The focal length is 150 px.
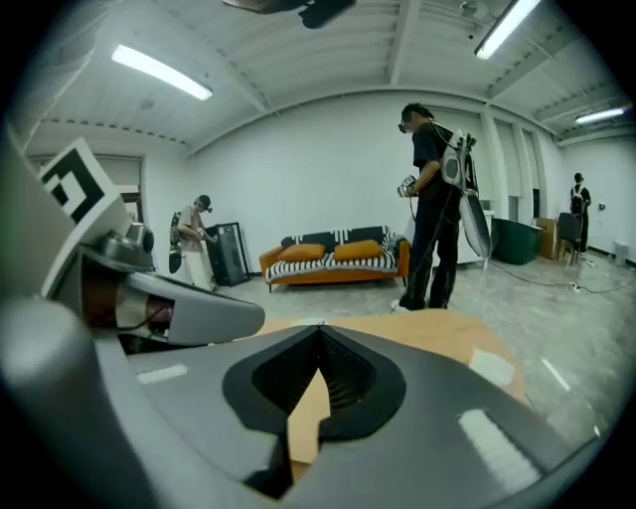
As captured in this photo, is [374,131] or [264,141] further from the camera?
[264,141]

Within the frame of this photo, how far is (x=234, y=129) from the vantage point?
1.931 m

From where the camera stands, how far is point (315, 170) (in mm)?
1942

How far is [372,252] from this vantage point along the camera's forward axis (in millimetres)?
1455

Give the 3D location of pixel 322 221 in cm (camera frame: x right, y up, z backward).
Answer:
(4.6, 45.3, -210.0)

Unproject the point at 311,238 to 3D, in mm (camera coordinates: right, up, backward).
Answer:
(-110, 216, -2132)

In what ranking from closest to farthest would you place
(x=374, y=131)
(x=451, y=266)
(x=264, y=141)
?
1. (x=451, y=266)
2. (x=374, y=131)
3. (x=264, y=141)

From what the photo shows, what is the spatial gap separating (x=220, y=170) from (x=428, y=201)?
303.6 cm

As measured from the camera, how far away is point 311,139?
183.4 centimetres

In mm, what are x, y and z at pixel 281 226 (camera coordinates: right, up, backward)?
(-570, 412, -2234)

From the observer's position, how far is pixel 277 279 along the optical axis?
1.705 meters

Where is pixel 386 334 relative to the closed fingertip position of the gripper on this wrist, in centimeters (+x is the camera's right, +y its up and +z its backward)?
(22.7, -21.5, -33.2)

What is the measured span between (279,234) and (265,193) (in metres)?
0.669

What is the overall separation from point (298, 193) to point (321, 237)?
2.341 ft

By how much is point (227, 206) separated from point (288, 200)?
1.171 metres

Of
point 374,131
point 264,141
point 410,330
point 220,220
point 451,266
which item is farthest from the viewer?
point 220,220

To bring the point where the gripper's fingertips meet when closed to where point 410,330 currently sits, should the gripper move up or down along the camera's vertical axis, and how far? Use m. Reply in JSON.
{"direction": "down", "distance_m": 0.205}

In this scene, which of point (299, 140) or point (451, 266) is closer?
point (451, 266)

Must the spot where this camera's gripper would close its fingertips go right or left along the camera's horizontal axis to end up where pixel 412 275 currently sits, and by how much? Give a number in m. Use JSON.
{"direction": "right", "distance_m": 0.700}

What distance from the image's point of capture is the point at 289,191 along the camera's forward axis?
208.4 cm

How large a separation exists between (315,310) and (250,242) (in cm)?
166.4

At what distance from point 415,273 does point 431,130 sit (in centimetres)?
98.4

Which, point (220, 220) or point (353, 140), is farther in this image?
point (220, 220)

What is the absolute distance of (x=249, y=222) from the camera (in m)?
2.315

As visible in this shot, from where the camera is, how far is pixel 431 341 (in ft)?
1.179

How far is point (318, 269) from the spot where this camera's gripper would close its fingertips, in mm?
1477

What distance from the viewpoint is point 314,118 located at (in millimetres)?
1740
